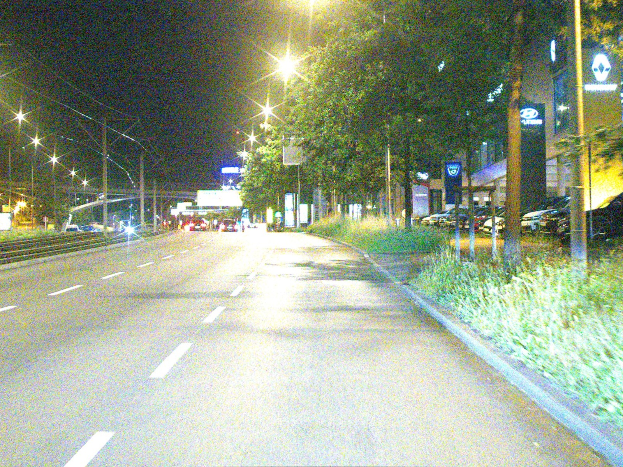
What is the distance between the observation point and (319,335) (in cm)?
1601

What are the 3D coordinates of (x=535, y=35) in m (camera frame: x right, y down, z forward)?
(3.63, -3.19, 21.54)

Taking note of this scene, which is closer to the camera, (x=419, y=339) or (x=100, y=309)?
(x=419, y=339)

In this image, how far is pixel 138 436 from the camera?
351 inches

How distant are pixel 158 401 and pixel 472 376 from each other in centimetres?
320

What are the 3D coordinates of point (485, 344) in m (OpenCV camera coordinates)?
(1.91, 1.21, 14.66)

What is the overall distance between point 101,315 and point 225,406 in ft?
28.4

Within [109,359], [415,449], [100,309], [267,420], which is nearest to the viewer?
[415,449]

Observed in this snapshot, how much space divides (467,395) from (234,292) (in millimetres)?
13398

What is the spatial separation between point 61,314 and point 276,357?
19.6ft

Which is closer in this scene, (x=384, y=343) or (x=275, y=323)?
(x=384, y=343)

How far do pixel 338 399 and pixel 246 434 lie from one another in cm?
179

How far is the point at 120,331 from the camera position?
52.6 ft

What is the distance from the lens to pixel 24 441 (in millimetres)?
8653

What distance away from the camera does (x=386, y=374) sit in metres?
12.3

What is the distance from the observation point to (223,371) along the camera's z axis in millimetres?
12359

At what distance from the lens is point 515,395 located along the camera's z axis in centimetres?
1106

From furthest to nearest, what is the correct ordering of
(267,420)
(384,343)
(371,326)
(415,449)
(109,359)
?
(371,326), (384,343), (109,359), (267,420), (415,449)

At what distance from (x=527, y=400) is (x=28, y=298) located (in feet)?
42.0

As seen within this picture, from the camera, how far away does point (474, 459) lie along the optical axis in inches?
322

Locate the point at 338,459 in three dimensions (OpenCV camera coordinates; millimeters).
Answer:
(162, 1359, 8093)

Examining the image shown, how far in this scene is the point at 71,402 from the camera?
1034 centimetres

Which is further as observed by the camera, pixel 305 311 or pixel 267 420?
pixel 305 311
